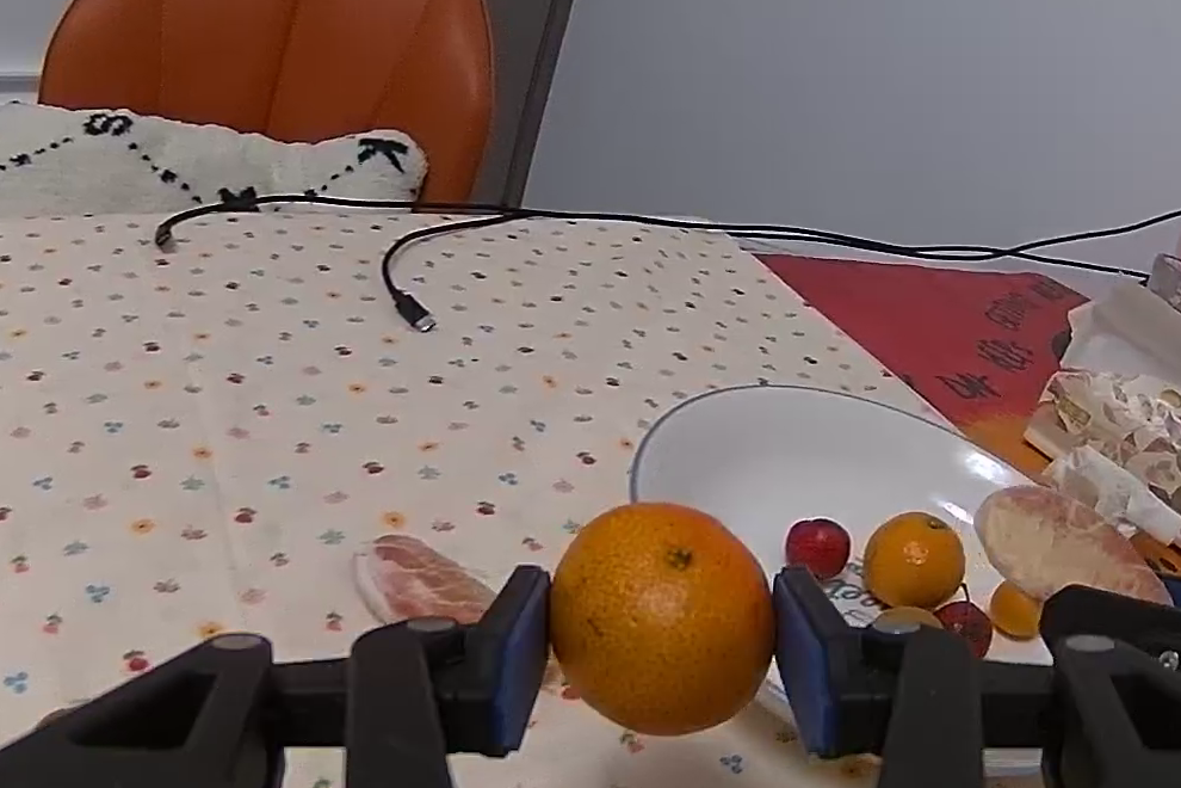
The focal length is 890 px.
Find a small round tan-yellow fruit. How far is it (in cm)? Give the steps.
Position in the image: (659, 599)
Opposite edges: (661, 504), (661, 734)
Size in pixels = 734 − 504 = 230 px
Physical size ≈ 3.9 cm
Distance from the camera = focal length × physical size ÷ size in pixels = 890 × 3.9 ÷ 230 = 15.1 cm
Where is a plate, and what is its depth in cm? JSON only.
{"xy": [765, 460], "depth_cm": 35.9}
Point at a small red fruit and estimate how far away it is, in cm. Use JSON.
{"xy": [817, 540], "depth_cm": 31.4}
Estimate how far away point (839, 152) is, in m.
1.19
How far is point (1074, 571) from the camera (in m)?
0.20
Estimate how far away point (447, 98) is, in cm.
79.2
